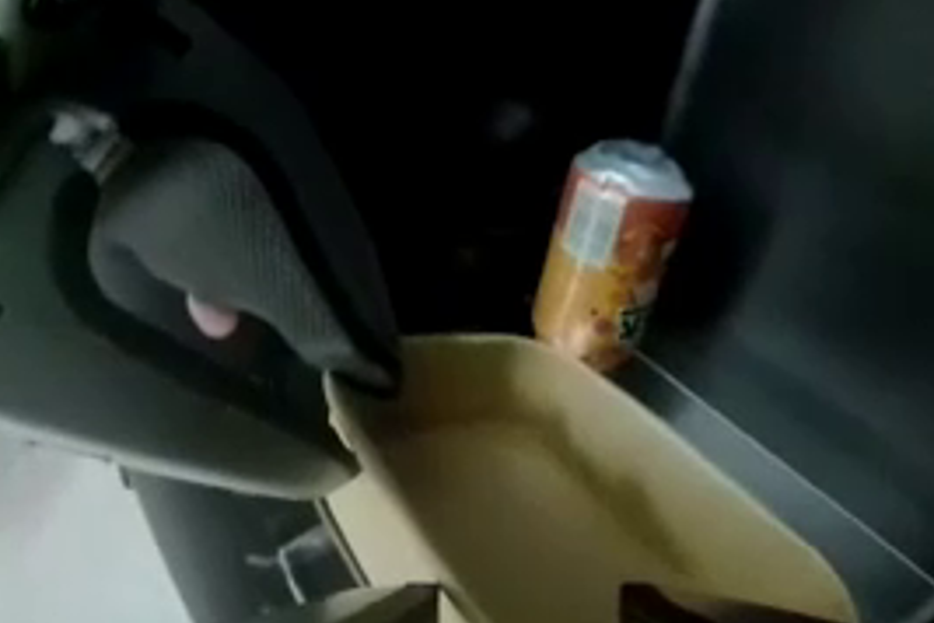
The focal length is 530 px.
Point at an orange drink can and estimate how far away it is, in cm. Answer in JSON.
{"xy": [613, 257], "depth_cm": 25.9}
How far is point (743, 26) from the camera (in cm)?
26.7
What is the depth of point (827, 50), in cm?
23.8
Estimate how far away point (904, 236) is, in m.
0.23
